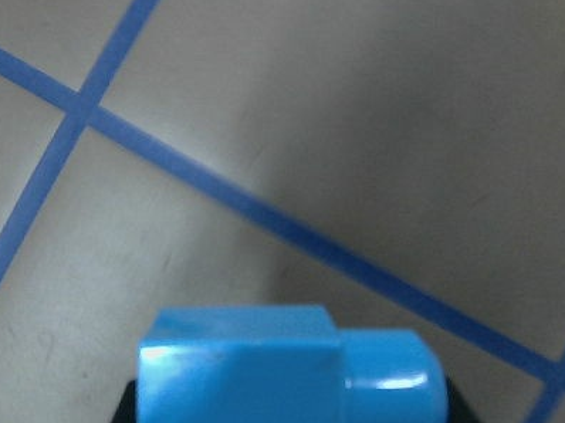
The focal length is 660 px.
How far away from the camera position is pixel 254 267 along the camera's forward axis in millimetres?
286

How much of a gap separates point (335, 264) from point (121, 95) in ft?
0.39

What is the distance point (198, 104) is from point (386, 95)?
0.08 meters

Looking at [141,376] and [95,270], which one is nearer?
[141,376]

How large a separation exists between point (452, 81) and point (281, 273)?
0.363 feet

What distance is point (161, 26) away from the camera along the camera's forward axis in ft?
0.90

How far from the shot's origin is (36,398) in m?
0.28

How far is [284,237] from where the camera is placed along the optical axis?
286mm

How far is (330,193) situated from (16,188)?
135mm

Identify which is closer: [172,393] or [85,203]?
[172,393]

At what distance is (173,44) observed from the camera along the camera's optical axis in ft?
0.91

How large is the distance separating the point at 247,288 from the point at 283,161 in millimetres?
57

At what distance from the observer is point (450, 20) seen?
28.3 centimetres

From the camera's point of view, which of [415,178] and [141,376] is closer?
[141,376]

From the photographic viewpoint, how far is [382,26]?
28.1 centimetres

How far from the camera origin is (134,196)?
0.917 ft

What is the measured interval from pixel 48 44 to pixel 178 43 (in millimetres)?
55

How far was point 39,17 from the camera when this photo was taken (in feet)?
0.89

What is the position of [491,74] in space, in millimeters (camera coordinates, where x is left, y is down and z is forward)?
(-90, -59, 286)

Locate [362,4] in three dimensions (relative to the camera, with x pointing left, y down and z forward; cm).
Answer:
(-3.4, -8.9, 28.0)

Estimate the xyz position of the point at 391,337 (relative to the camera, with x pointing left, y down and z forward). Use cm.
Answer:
(-2.2, 2.6, 14.0)
